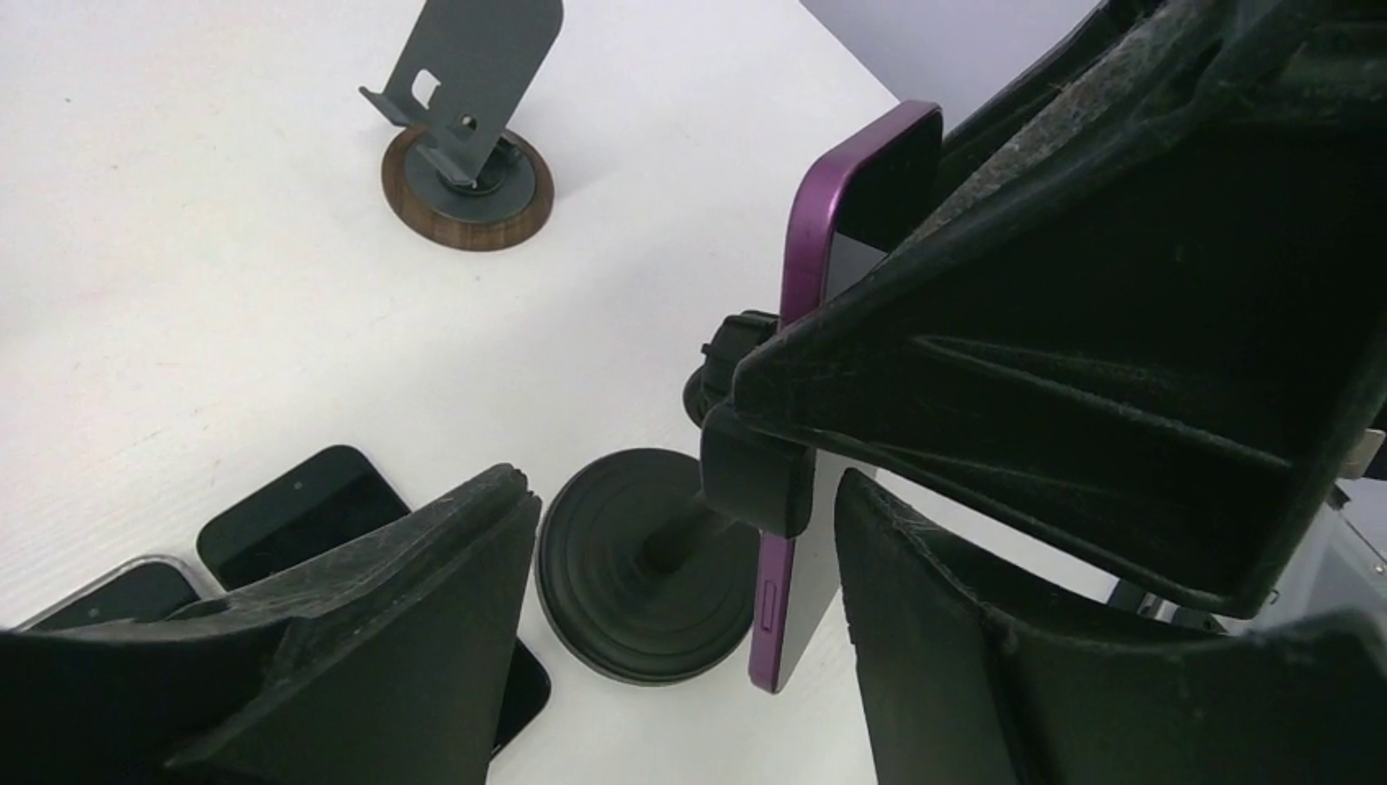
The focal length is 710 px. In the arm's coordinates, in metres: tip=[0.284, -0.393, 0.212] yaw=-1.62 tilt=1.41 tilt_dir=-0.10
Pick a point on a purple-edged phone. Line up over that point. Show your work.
Purple-edged phone: pixel (859, 208)
Spot straight below the gripper: (680, 479)
Error right in the picture ≈ 0.014 m
Error up in the picture ≈ 0.030 m
Picture right, in the arm's axes = (cos(yaw), sin(yaw)) = (cos(-1.62), sin(-1.62)) = (-0.049, -0.999)
Picture up, in the arm's axes = (-sin(yaw), cos(yaw)) = (0.999, -0.049)
Move = error right · picture right + error up · picture up = 0.014 · (-0.049, -0.999) + 0.030 · (0.999, -0.049) = (0.029, -0.015) m
Target = tip + move = (0.284, -0.393) + (0.029, -0.015) = (0.313, -0.408) m
Distance to move = √(0.029² + (-0.015)²) = 0.033 m
Lined up already (within 0.02 m)? 0.033 ≥ 0.02, so no
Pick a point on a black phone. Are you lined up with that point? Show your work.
Black phone: pixel (329, 502)
Spot straight below the gripper: (680, 479)
Error right in the picture ≈ -0.100 m
Error up in the picture ≈ 0.049 m, after correcting for the viewing angle (in raw pixels, the point is below the landing spot)
Picture right, in the arm's axes = (cos(yaw), sin(yaw)) = (cos(-1.62), sin(-1.62)) = (-0.049, -0.999)
Picture up, in the arm's axes = (-sin(yaw), cos(yaw)) = (0.999, -0.049)
Move = error right · picture right + error up · picture up = -0.100 · (-0.049, -0.999) + 0.049 · (0.999, -0.049) = (0.054, 0.097) m
Target = tip + move = (0.284, -0.393) + (0.054, 0.097) = (0.338, -0.296) m
Distance to move = √(0.054² + 0.097²) = 0.111 m
Lined up (within 0.02 m)? 0.111 ≥ 0.02, so no
